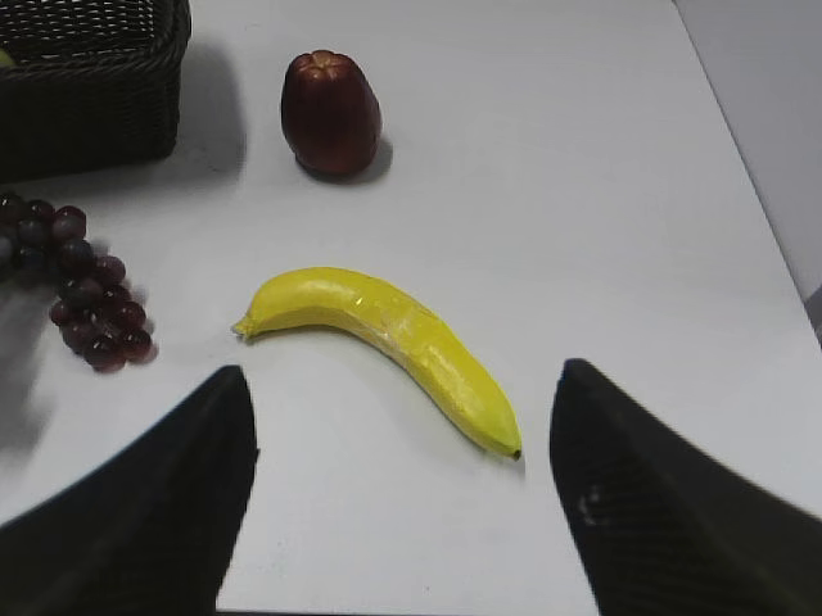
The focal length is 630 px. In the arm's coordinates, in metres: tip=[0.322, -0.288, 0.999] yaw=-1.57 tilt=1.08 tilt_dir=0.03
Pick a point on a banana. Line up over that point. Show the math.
Banana: at (387, 348)
Where the gripper would land: (425, 613)
Offset right in the picture ≈ -0.016 m
Offset up in the picture ≈ 0.119 m
Picture right, in the arm's axes = (cos(yaw), sin(yaw)) = (cos(-1.57), sin(-1.57)) = (0.001, -1.000)
Picture up, in the arm's axes = (-sin(yaw), cos(yaw)) = (1.000, 0.001)
Move = offset right * picture right + offset up * picture up = -0.016 * (0.001, -1.000) + 0.119 * (1.000, 0.001) = (0.119, 0.016) m
Goal = tip + move = (0.322, -0.288) + (0.119, 0.016) = (0.441, -0.272) m
Distance to move = sqrt(0.119^2 + 0.016^2) = 0.120 m
Lined up to begin with (within 0.02 m)? 0.120 >= 0.02, so no
